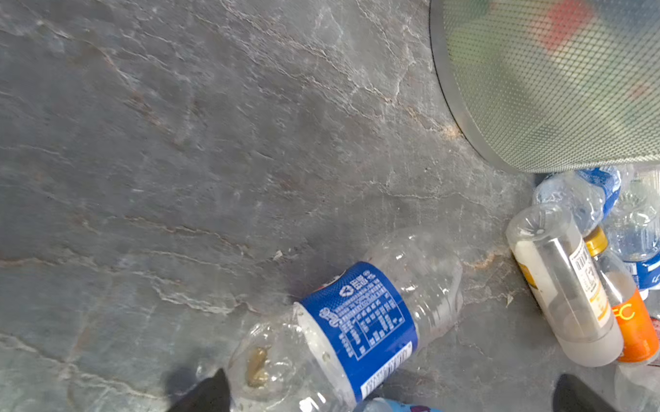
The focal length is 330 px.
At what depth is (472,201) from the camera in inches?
10.80

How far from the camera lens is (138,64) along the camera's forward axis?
175mm

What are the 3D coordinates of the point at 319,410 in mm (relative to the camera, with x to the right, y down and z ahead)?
(-4, 87, 151)

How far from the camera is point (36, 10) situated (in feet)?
0.528

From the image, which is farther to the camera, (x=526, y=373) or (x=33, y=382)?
(x=526, y=373)

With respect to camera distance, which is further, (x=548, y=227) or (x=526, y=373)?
(x=526, y=373)

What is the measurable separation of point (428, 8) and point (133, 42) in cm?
21.4

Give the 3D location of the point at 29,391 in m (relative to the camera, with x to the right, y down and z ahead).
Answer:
(-0.117, 0.069, 0.151)

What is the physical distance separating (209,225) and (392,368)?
117mm

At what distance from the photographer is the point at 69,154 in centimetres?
16.1

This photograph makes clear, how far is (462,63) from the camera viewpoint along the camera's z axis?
0.241 meters

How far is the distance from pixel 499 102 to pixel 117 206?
9.60 inches

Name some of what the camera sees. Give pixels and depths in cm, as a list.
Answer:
- blue-label bottle [359,322]: 15.5 cm

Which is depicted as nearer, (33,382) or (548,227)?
(33,382)

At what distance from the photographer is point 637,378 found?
0.352 meters

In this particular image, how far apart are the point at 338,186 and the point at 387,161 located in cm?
4.5

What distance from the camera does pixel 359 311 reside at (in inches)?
6.20

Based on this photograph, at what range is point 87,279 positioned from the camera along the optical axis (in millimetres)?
161
